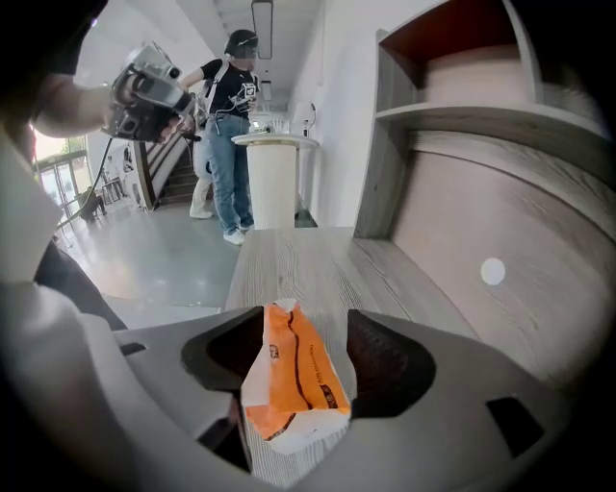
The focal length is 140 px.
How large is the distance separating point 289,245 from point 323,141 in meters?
1.011

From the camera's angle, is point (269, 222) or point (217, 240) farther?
point (217, 240)

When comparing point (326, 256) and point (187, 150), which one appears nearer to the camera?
point (326, 256)

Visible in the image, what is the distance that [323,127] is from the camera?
951 mm

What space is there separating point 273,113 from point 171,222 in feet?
16.687

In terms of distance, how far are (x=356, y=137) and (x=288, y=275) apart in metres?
0.665

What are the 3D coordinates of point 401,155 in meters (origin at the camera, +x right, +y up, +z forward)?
(0.260, 0.233, 0.313)

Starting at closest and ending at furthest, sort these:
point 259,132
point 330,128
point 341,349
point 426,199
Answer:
point 341,349
point 426,199
point 259,132
point 330,128

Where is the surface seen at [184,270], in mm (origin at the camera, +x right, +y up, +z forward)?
(-903, -217, 893)

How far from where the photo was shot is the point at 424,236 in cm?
30.7

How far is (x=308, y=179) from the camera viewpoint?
1.587 meters

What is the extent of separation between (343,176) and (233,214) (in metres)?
0.897

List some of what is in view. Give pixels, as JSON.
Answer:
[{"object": "pack", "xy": [294, 380]}]

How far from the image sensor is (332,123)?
797 millimetres

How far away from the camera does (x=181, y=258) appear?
1.006 m

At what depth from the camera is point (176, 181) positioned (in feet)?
7.416

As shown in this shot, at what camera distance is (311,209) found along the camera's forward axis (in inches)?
60.08

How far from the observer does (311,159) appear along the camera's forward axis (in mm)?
1385
